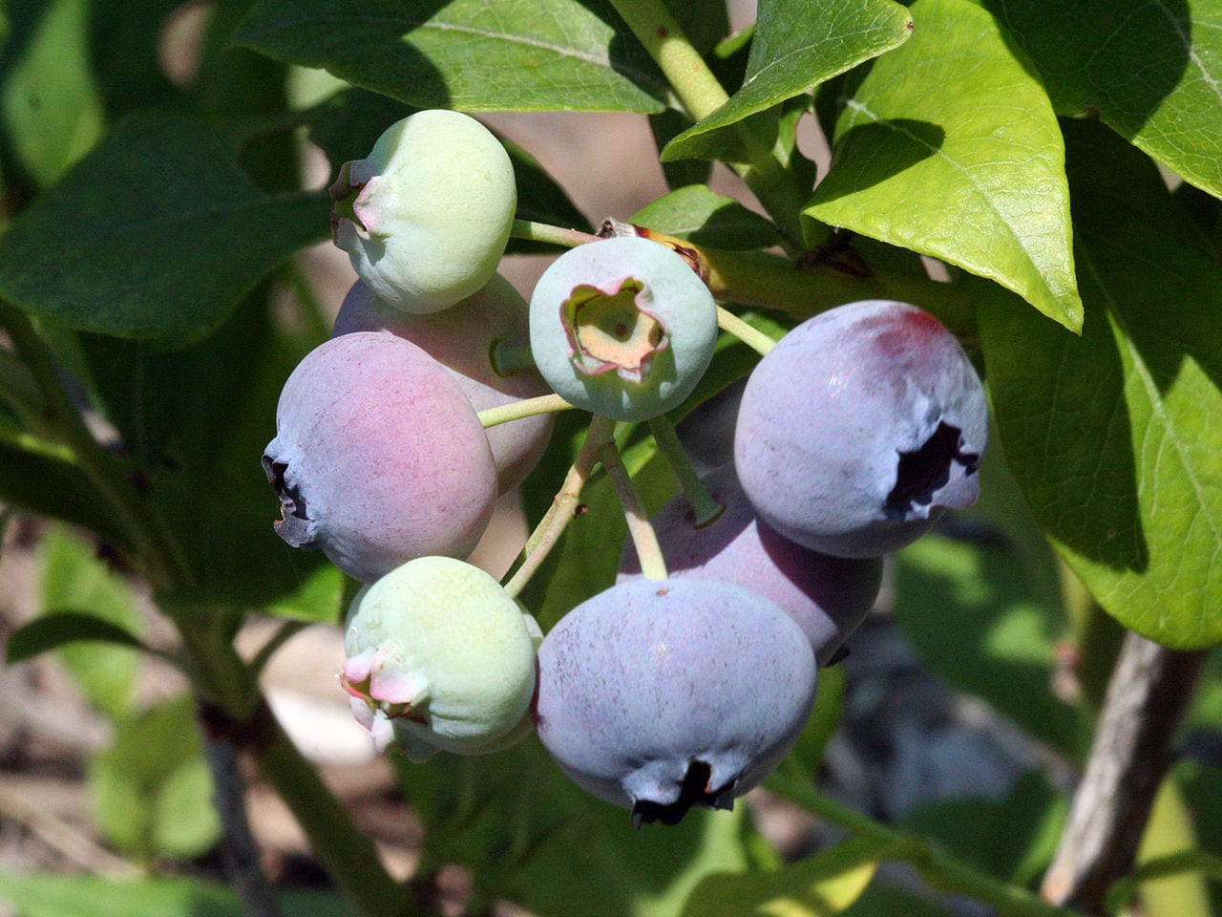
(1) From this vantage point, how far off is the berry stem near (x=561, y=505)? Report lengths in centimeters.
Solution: Approximately 12.2 centimeters
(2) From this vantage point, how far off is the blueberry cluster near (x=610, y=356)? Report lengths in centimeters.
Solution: Approximately 11.1 centimeters
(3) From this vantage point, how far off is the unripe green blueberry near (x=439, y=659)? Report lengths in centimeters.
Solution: Approximately 11.1 centimeters
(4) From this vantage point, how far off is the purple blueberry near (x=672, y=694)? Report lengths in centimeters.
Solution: Approximately 11.1 centimeters
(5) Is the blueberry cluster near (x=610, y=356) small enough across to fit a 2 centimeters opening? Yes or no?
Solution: No
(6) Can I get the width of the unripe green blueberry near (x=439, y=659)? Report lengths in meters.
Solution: Approximately 0.011 meters
